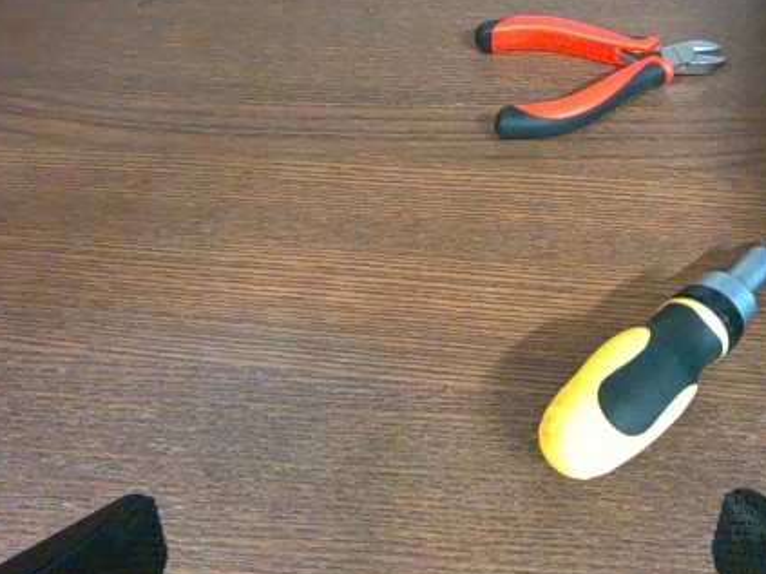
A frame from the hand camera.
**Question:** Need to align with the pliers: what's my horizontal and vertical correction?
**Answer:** Right by 9.0 cm, up by 6.0 cm

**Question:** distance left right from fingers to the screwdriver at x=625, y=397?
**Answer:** Right by 5.1 cm

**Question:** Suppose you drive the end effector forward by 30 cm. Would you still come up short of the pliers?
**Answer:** No

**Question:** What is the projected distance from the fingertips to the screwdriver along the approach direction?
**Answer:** 6.6 cm

